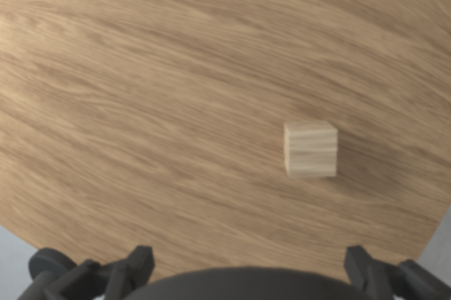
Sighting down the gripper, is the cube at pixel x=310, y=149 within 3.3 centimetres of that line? No.
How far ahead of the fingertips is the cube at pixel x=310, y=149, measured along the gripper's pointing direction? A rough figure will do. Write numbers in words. Ten centimetres.
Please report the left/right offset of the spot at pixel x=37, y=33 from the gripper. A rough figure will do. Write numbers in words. Left by twenty-one centimetres.
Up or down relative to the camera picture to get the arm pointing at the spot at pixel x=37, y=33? Up.
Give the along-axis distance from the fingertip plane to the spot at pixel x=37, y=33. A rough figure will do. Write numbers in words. Fourteen centimetres.
